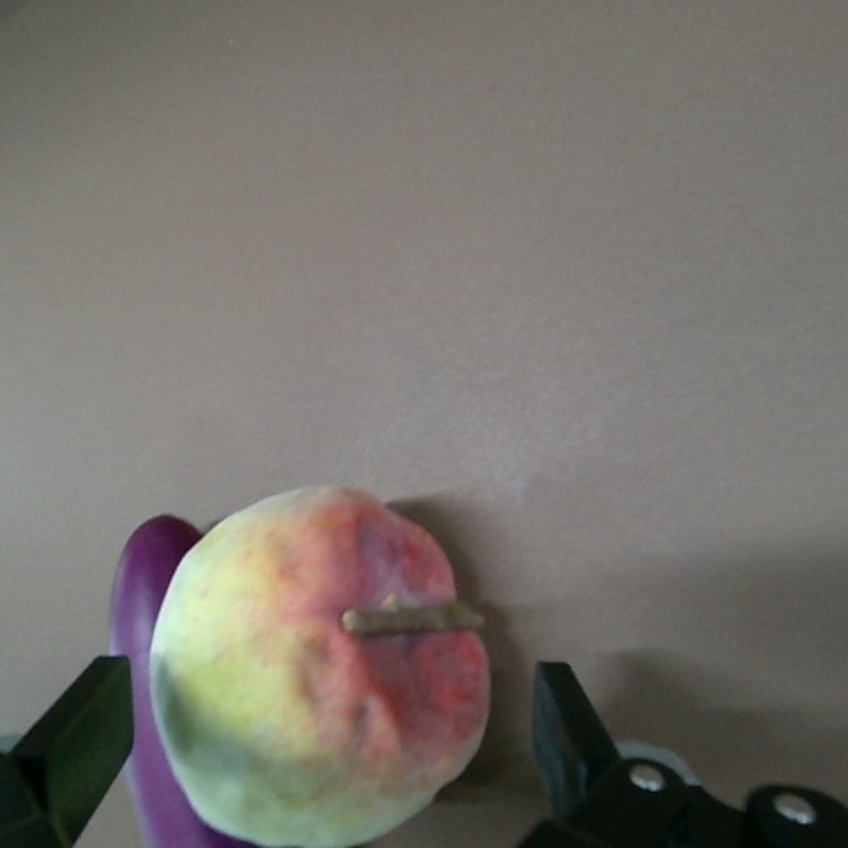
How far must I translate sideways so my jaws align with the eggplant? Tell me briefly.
5.2 cm left, roughly.

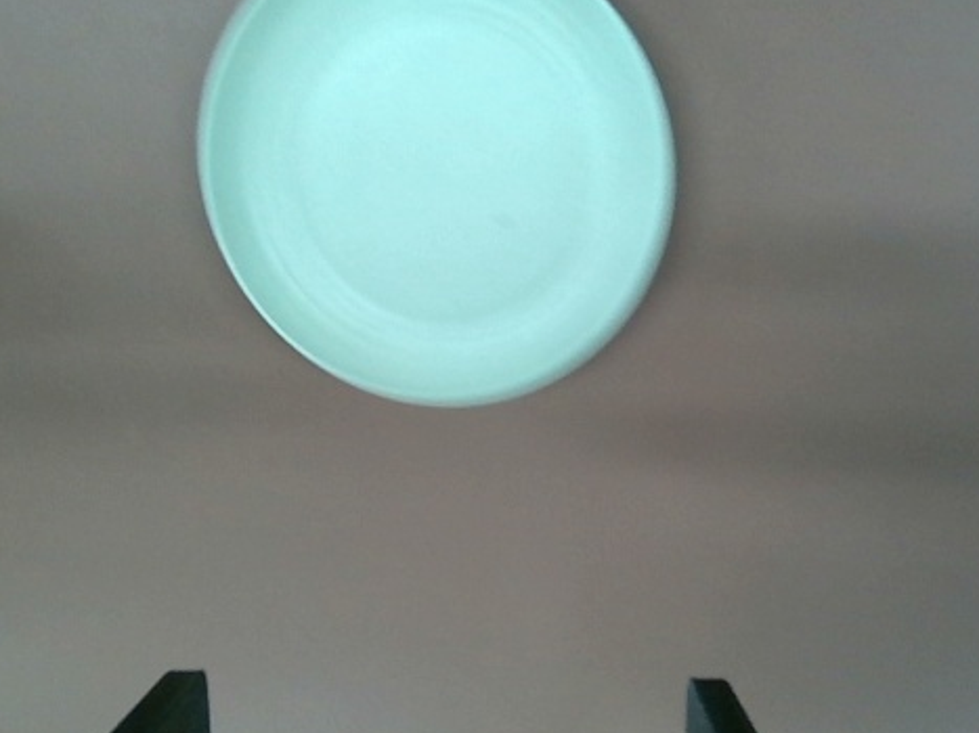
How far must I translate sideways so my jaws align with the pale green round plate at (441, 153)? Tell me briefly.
2.0 cm left, roughly.

